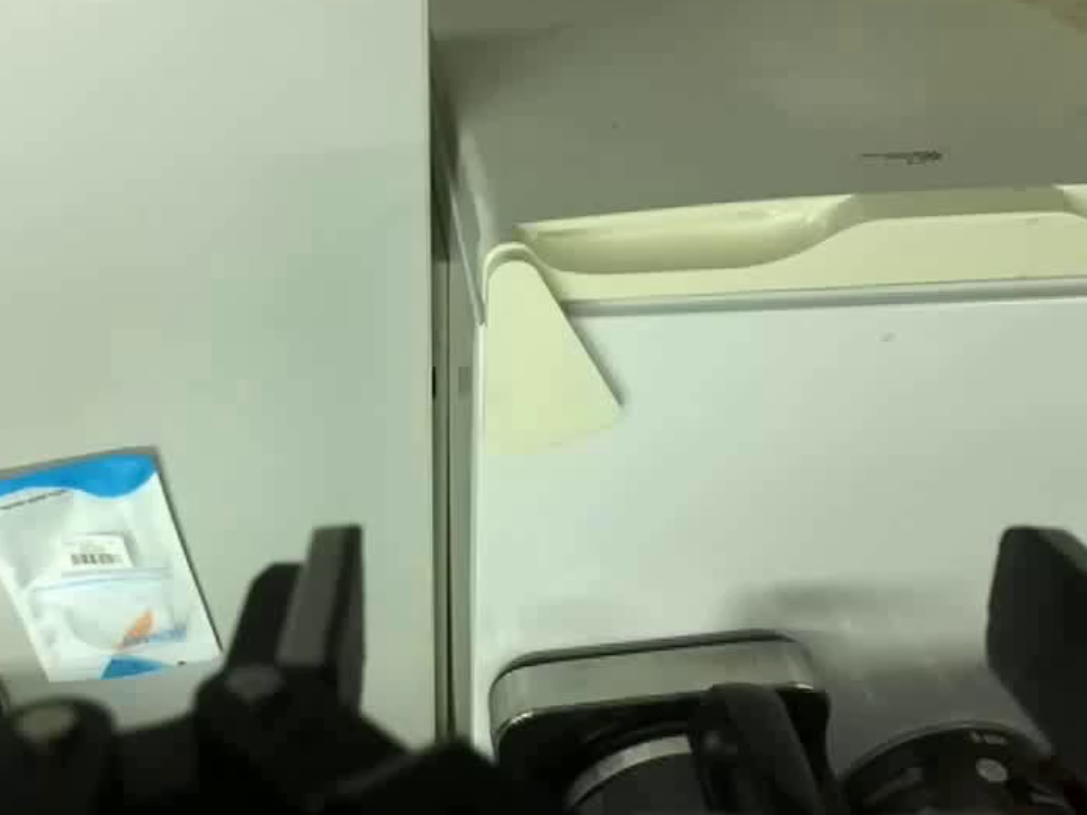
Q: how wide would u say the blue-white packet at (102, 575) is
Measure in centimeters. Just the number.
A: 14.1
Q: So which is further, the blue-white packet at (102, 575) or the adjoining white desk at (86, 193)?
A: blue-white packet
